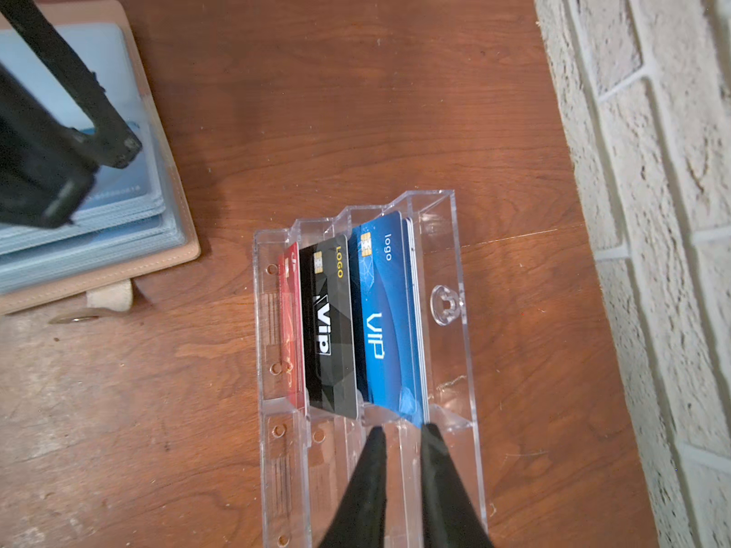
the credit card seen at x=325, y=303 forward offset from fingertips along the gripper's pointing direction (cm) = 7.8
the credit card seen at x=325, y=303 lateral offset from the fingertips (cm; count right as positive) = -4.5
